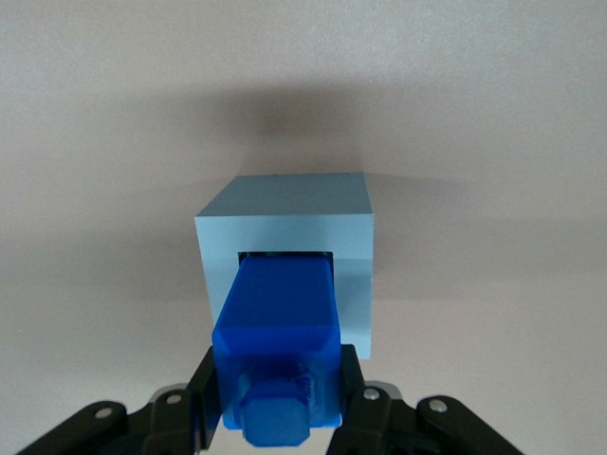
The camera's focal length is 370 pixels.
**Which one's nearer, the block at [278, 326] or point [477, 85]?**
block at [278, 326]

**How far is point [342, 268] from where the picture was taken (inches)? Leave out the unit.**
7.3

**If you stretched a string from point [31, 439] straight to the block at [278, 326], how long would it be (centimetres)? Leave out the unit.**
42.5

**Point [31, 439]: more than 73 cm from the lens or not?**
no

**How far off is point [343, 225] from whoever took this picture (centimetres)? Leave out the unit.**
17.6

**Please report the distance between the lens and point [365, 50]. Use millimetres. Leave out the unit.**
217

